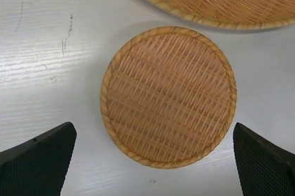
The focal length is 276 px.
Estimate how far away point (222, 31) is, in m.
0.37
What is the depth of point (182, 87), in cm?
35.2
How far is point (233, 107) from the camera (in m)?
0.37
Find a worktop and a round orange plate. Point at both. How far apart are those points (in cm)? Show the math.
Worktop: at (10, 66), depth ≈ 30.5 cm
Round orange plate: at (168, 96), depth ≈ 34.9 cm
Gap across the image ≈ 18.1 cm
Depth gap = 34.9 − 30.5 = 4.4 cm
Straight-line distance = √(gap across the image² + depth gap²) = √(18.1² + 4.4²) = 18.6 cm
